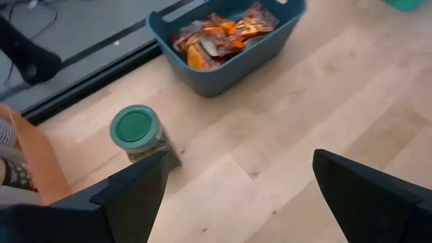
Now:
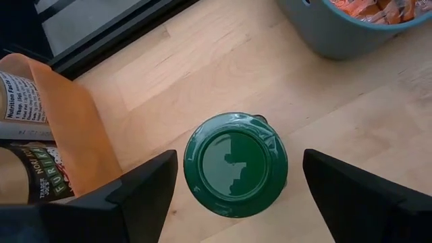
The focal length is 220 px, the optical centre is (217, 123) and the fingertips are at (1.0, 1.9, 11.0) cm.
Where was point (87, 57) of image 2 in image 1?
[48, 109]
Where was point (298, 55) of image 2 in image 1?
[189, 97]
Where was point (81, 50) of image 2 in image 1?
[44, 105]
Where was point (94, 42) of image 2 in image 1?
[54, 99]
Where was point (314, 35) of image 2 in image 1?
[191, 84]
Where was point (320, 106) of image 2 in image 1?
[205, 123]
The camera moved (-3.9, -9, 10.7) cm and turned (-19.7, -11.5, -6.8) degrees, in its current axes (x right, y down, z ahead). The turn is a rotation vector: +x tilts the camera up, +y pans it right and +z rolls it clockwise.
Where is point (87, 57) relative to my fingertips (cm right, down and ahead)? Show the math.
Same point in image 1: (48, 109)
Lens distortion: small
Corrected for the turn = (48, 109) rotated by (19.7, 11.5, 6.8) degrees = (105, 17)
Disparity in y = 17 - 57 = -40 px
Pixels from centre = 17 - 123 = -106 px
Depth = (focal length * move down - pixels from centre * move ahead) / disparity = (220 * (-9) - (-106) * 10.7) / (-40) = (-1980 - (-1134.2)) / (-40) = -845.8 / (-40) = 21.1 cm
Right of the camera ~ -12.6 cm
Down from the camera ~ -6.5 cm
Offset = (right, down, depth) - fingertips = (-12.6, -6.5, 21.1) - (1.0, 1.9, 11.0) = (-13.6, -8.4, 10.1) cm
If I closed now, would that point be between the fingertips? no
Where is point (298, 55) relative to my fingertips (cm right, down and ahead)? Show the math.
Same point in image 1: (189, 97)
Lens distortion: small
Corrected for the turn = (189, 97) rotated by (19.7, 11.5, 6.8) degrees = (242, 13)
Disparity in x = 242 - 298 = -56 px
Pixels from centre = 242 - 217 = 25 px
Depth = (focal length * move right - pixels from centre * move ahead) / disparity = (220 * (-3.9) - 25 * 10.7) / (-56) = (-858 - 267.5) / (-56) = -1125.5 / (-56) = 20.1 cm
Right of the camera = (x - centre x) * depth / focal length = (298 - 217) * 20.1 / 220 = 7.4 cm
Down from the camera = (y - centre y) * depth / focal length = (55 - 123) * 20.1 / 220 = -6.2 cm
Offset = (right, down, depth) - fingertips = (7.4, -6.2, 20.1) - (1.0, 1.9, 11.0) = (6.4, -8.1, 9.1) cm
If I closed now, would that point be between the fingertips? no
